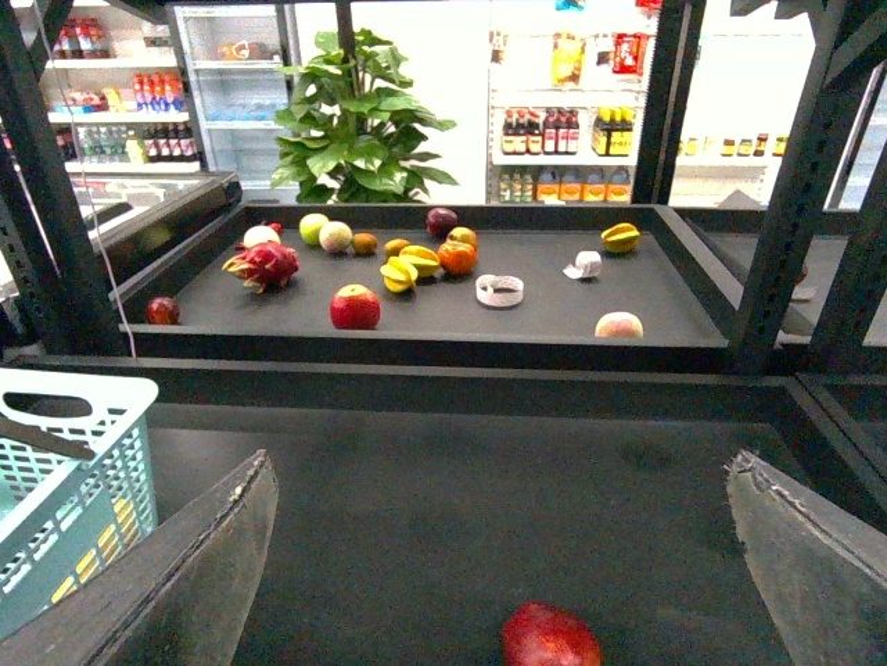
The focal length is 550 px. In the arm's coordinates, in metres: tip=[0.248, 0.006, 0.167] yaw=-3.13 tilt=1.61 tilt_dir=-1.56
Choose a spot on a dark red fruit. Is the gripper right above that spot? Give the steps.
Dark red fruit: pixel (550, 637)
Spot straight below the gripper: below the image
Offset right in the image ≈ 0.074 m
Offset up in the image ≈ 0.222 m
Image right, in the arm's axes = (cos(yaw), sin(yaw)) = (cos(-3.13), sin(-3.13)) = (-1.000, -0.012)
Image up, in the arm's axes = (-sin(yaw), cos(yaw)) = (0.012, -1.000)
Move = offset right × image right + offset up × image up = 0.074 × (-1.000, -0.012) + 0.222 × (0.012, -1.000) = (-0.071, -0.223) m
Goal = tip + move = (0.248, 0.006) + (-0.071, -0.223) = (0.177, -0.217) m
Distance to move = √((-0.071)² + (-0.223)²) = 0.234 m
Lined up (within 0.02 m)? 0.234 ≥ 0.02, so no
